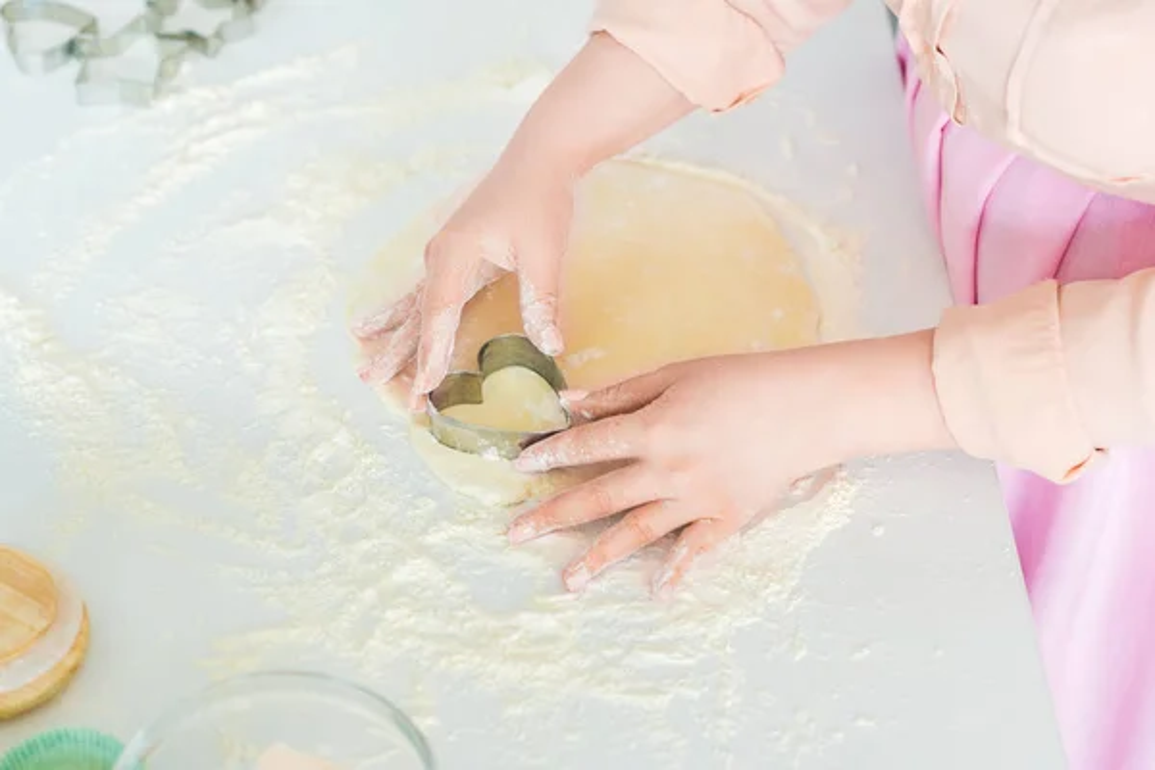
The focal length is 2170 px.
**The pink sleeve cuff near 1011,385 — real length? Give it in mm. Number only.**
87

**How wide is the metal cookie cutter near 474,395, for grasping purposes? Give it in mm. Number only.**
67

**need distance the cut-out dough heart near 499,401 to the metal cookie cutter near 474,395
Give it in mm. Number only.**
15

**Any idea how wide the cut-out dough heart is? Give it in mm. Number only.**
71

**From where this photo was taken, how far away is the cut-out dough heart? Give it in mm. Number only.**
1087

